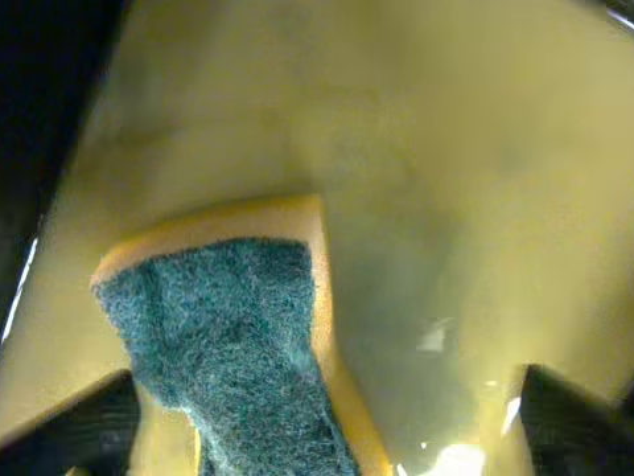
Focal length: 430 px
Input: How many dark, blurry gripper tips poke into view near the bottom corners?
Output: There are two gripper tips.
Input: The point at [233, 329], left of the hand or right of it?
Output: left
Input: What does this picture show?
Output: A fuzzy teal cloth with an orange border lies on a shiny yellowish surface, with dark, blurry gripper tips at the bottom edge.
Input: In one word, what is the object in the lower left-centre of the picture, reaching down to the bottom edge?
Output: Cloth
